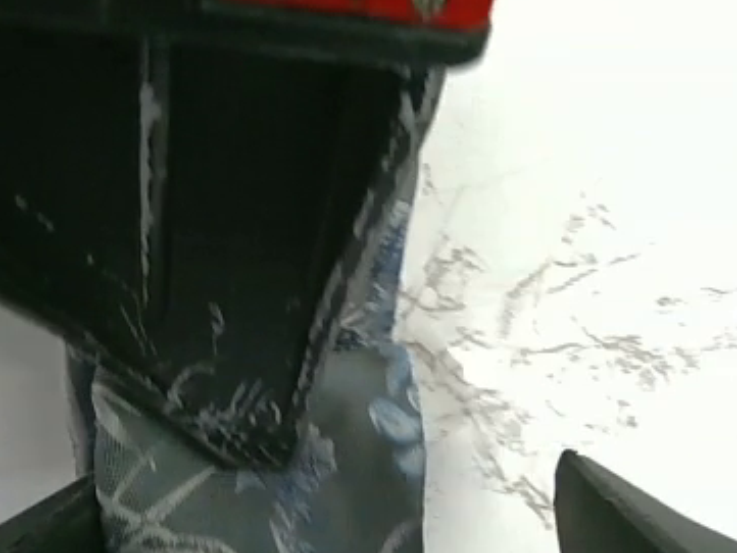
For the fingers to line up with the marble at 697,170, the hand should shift 76 mm right.
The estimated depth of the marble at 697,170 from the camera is 171 mm.
